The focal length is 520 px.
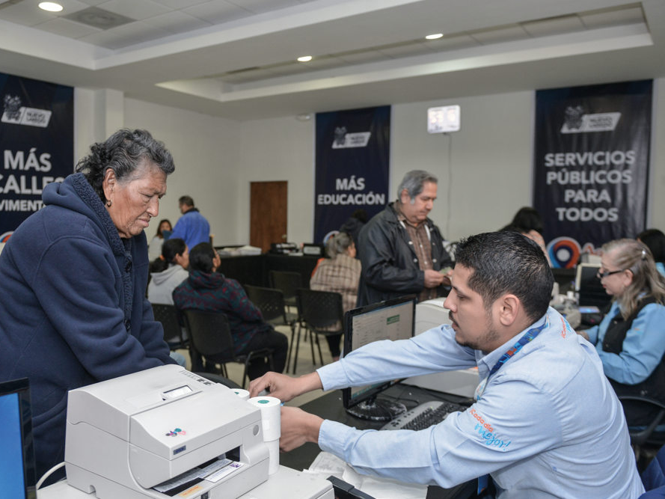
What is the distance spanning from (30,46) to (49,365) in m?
5.12

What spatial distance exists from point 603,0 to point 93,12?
13.7ft

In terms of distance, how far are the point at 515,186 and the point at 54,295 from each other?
6.56 meters

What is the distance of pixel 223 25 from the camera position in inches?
191

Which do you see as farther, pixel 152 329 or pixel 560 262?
pixel 560 262

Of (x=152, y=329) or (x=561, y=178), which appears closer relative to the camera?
(x=152, y=329)

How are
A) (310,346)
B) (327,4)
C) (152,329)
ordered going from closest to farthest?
(152,329), (327,4), (310,346)

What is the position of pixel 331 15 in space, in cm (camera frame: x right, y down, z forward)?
(-1, -186, 415)

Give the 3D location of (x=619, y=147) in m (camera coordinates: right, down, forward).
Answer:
(3.37, -1.19, 6.21)

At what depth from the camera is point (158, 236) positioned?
24.7 ft

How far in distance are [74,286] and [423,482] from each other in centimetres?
87

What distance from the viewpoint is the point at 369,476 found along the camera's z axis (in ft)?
4.28

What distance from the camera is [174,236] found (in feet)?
20.8

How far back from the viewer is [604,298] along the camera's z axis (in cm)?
407

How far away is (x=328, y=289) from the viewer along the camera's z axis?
15.0 ft

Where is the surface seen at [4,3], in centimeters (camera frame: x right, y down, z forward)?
(-279, -209, 438)

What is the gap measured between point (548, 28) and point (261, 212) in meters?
5.42

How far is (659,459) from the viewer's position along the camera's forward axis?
1.40 m

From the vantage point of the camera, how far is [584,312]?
12.1 feet

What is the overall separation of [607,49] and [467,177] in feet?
8.29

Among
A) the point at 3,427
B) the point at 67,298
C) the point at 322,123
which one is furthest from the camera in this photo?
the point at 322,123

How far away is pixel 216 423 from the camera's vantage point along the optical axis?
3.03 feet

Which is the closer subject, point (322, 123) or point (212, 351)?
point (212, 351)
